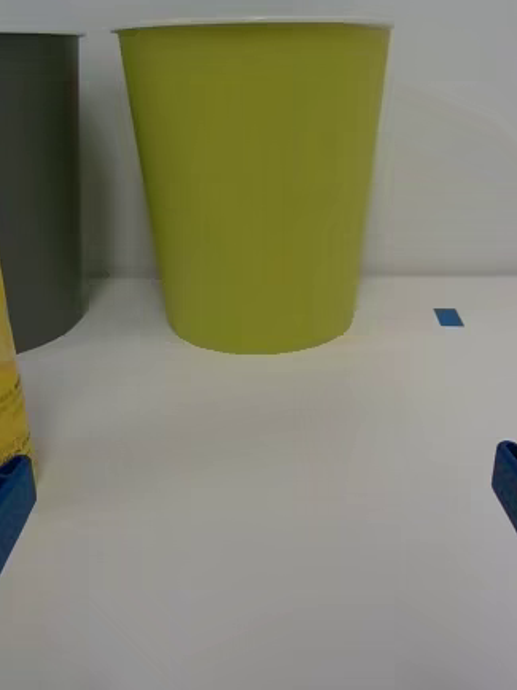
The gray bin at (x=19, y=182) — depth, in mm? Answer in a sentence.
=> From the lens, the gray bin at (x=19, y=182) is about 423 mm away.
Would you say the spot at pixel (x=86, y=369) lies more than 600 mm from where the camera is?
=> no
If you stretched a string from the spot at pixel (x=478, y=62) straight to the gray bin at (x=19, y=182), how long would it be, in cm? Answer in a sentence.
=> In the real scene, the spot at pixel (x=478, y=62) and the gray bin at (x=19, y=182) are separated by 40.1 cm, point to point.
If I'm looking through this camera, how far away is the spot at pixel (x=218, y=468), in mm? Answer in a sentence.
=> From the lens, the spot at pixel (x=218, y=468) is about 345 mm away.
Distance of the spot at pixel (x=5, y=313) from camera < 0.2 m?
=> no
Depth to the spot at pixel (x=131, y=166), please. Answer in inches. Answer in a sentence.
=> The camera is separated from the spot at pixel (x=131, y=166) by 23.0 in.
